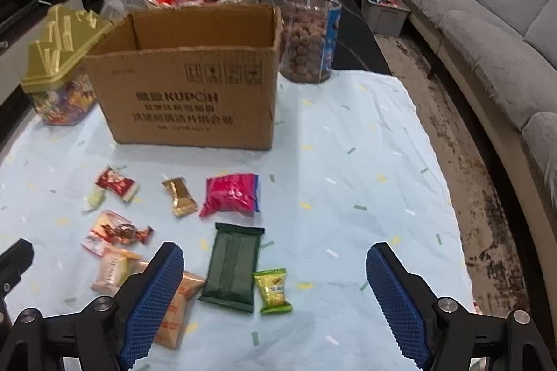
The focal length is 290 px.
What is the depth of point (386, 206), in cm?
33.3
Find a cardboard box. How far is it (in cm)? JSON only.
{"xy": [191, 75], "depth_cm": 29.2}
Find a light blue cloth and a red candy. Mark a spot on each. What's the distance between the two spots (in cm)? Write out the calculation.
Light blue cloth: pixel (352, 146), depth ≈ 39.8 cm
Red candy: pixel (230, 193), depth ≈ 30.2 cm
Difference in the image plane ≈ 16.7 cm
Depth difference = 39.8 - 30.2 = 9.6 cm
Straight-line distance = sqrt(difference in the image plane^2 + depth difference^2) = sqrt(16.7^2 + 9.6^2) = 19.3 cm
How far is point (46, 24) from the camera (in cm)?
33.3
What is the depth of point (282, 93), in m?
0.47
